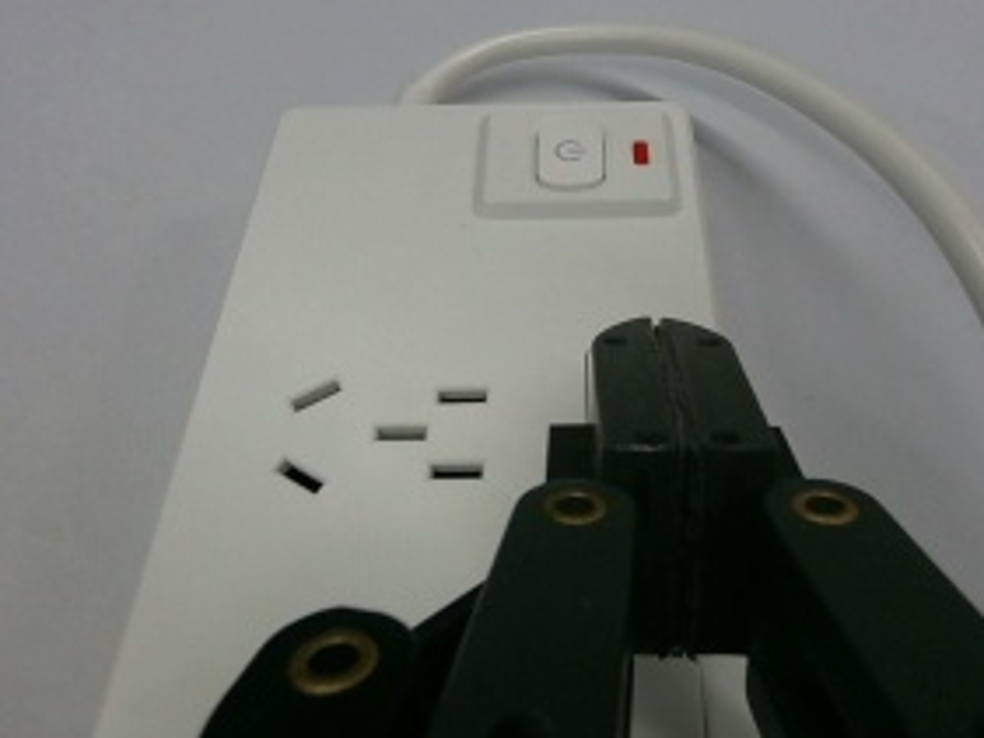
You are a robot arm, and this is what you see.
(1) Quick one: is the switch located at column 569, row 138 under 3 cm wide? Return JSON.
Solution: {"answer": true}
